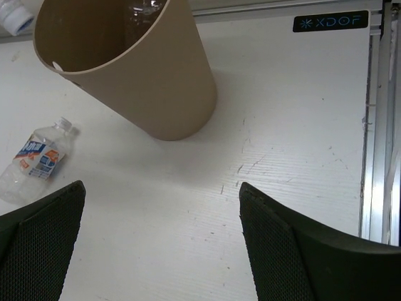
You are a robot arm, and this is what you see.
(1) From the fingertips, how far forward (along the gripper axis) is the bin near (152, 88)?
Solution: 0.194 meters
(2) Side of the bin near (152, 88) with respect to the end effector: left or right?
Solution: left
